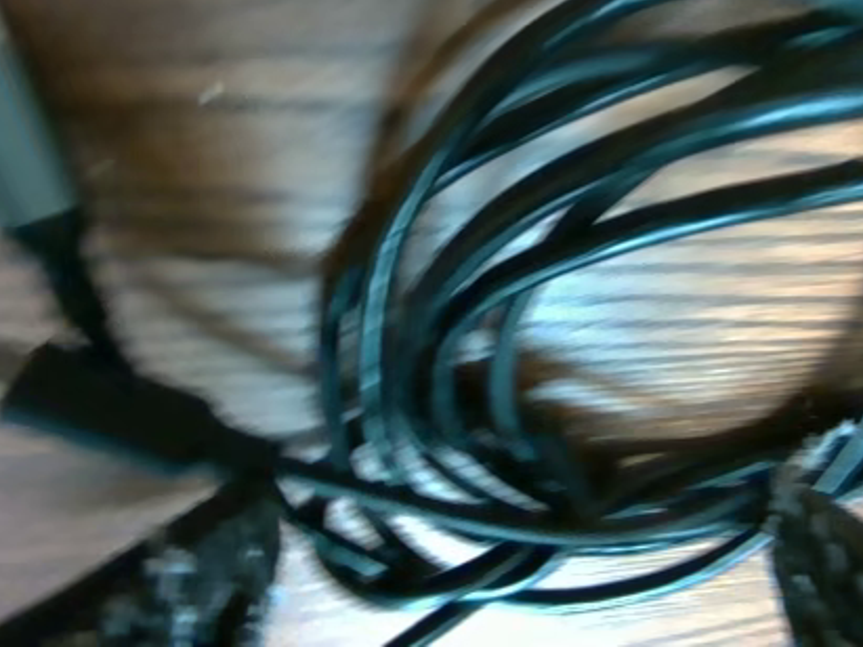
The straight-line distance between the gripper tips and the black USB plug seen at 68,395 is 68mm.
